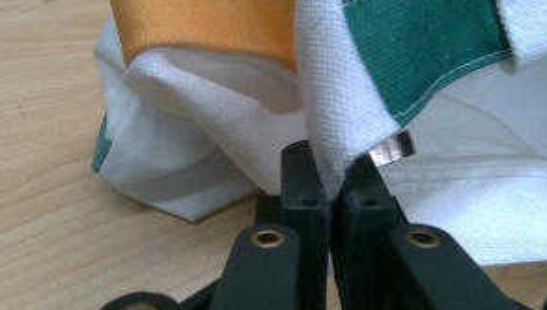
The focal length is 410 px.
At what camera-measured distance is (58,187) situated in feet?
0.596

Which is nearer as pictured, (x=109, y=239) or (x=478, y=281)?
(x=478, y=281)

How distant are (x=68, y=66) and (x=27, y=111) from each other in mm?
37

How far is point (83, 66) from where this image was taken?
0.229m

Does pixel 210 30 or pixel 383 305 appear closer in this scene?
pixel 383 305

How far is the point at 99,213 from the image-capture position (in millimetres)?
176

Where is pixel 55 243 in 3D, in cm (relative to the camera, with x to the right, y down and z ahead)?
(-8.9, 3.6, 16.6)

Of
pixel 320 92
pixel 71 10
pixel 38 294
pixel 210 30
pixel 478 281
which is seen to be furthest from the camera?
pixel 71 10

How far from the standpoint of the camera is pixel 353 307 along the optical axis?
0.265 ft

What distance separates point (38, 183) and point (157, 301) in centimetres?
14.9

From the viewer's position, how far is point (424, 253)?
0.067 metres

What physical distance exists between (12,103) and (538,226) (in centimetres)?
23.5

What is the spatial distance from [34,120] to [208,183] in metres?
0.100

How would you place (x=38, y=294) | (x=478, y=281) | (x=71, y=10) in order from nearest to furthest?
(x=478, y=281) → (x=38, y=294) → (x=71, y=10)

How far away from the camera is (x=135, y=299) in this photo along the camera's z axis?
6.1 centimetres

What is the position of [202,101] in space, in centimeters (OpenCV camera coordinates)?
(-2.2, -1.7, 12.7)

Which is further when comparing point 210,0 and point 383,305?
point 210,0

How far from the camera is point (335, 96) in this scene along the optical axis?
0.081 meters

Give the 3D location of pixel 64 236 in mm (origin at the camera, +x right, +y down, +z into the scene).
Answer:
(-86, 34, 169)

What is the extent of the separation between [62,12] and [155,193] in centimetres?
15.9

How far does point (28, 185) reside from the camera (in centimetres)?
18.0

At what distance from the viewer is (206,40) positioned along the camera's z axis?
0.396 ft

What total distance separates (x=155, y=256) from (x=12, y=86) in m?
0.127
